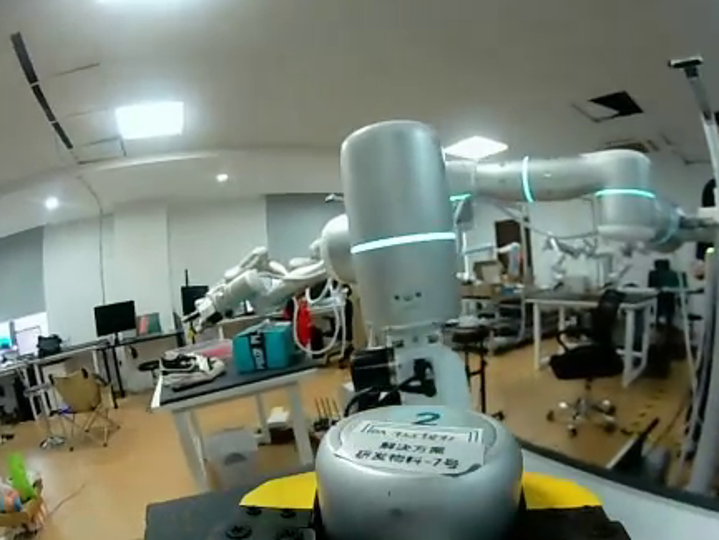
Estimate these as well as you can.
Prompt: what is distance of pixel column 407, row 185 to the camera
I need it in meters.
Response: 0.29

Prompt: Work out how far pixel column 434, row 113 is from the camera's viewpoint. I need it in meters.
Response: 3.17

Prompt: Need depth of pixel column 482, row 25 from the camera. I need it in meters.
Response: 1.76

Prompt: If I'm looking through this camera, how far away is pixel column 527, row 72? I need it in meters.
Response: 2.24

